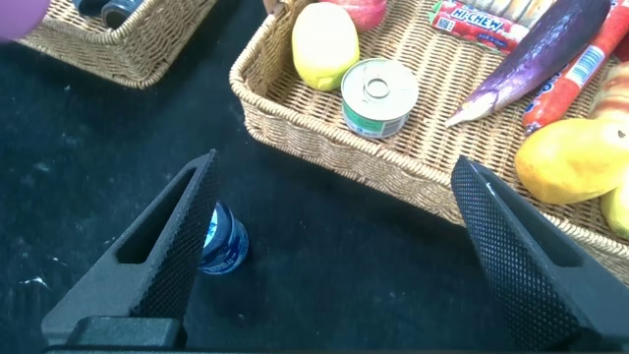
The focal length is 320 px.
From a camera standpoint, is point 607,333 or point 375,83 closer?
point 607,333

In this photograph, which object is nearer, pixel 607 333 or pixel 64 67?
pixel 607 333

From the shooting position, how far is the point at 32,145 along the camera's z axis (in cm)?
30.7

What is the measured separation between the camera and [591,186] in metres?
0.23

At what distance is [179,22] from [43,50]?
153mm

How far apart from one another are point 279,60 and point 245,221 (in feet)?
0.52

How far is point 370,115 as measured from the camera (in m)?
0.27

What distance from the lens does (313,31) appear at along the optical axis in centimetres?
28.1

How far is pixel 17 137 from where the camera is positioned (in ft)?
1.02

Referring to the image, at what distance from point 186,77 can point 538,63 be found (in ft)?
1.11

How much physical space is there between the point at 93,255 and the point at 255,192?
145 mm

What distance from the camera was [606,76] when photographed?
31.5cm

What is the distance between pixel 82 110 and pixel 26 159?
6.7 cm

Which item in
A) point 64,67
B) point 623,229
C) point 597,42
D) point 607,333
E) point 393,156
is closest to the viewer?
point 607,333

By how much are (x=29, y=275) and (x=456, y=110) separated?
0.40m

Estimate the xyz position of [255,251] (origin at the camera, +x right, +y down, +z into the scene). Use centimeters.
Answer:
(-4.9, 6.0, 27.0)

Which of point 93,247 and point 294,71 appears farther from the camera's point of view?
point 294,71

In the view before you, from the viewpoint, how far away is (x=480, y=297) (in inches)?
9.97

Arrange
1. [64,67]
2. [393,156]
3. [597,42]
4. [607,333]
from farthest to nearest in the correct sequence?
[64,67], [597,42], [393,156], [607,333]

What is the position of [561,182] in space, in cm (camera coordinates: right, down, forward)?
(18.9, 0.2, 24.0)

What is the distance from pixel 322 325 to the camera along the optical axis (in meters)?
0.25

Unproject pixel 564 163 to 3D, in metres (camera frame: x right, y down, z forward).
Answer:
(0.186, -0.012, 0.234)

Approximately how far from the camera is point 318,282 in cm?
26.0
